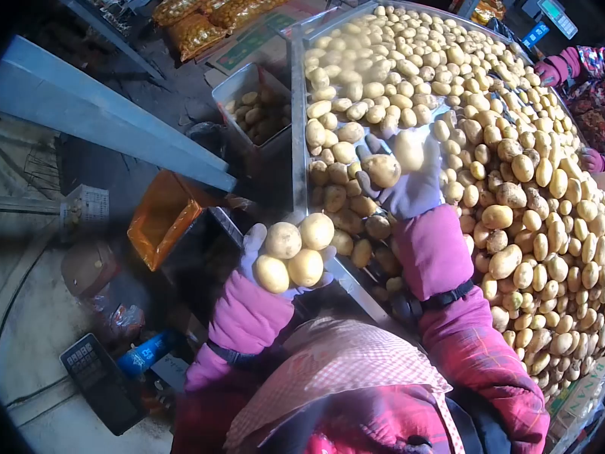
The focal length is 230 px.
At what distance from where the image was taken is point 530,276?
259mm

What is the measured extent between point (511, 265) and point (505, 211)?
98 millimetres

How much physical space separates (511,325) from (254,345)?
490 millimetres

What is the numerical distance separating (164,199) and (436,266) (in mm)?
865

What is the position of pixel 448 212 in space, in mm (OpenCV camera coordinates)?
(201, -22, 276)

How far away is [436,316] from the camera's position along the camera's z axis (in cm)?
27.9

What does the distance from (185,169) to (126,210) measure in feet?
7.012

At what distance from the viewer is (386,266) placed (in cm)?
40.7

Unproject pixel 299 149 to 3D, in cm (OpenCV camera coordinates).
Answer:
(-0.7, -14.2, 41.0)

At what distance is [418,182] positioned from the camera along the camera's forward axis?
291 mm

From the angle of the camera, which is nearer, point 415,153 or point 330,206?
point 415,153

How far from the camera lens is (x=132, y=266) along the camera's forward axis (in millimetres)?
1604

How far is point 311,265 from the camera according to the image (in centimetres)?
27.9

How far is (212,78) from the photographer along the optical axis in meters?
1.449

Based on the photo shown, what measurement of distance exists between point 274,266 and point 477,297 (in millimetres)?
290

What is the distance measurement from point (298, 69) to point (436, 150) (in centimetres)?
35.7

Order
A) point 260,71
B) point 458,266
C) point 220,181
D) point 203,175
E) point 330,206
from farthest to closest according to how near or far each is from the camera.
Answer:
point 260,71
point 220,181
point 203,175
point 330,206
point 458,266

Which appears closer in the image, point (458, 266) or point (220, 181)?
point (458, 266)

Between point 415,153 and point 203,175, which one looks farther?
point 203,175

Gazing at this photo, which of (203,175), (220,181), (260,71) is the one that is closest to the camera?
(203,175)

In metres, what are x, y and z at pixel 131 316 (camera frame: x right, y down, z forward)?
(-1.549, 0.786, 1.548)

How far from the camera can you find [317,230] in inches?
10.89

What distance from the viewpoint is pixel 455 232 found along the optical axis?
0.268m
